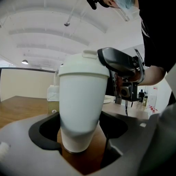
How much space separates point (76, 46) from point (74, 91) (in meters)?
4.148

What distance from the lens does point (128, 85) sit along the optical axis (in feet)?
0.360

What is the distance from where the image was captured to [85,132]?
6.3 cm

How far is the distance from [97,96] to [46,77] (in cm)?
53.1

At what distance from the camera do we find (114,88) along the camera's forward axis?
0.153m

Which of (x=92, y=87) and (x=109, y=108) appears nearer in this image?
(x=92, y=87)

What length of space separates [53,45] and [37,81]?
4012 mm

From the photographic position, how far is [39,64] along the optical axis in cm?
395.5

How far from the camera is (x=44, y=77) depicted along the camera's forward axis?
14.95 inches

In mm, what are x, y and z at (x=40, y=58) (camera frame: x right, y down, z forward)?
(-4437, -2843, 3288)

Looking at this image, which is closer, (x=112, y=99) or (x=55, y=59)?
(x=112, y=99)

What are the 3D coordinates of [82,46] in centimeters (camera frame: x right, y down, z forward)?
(-29.2, -288.9, 298.2)

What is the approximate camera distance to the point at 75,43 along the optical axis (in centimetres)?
271.5

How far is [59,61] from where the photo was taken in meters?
4.478

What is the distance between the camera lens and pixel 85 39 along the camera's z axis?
2.481 metres

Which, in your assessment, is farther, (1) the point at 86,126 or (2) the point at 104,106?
(2) the point at 104,106

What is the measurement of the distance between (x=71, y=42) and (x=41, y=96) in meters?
3.763

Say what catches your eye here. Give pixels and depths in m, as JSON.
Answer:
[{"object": "white bottle", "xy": [82, 103], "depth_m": 0.054}]
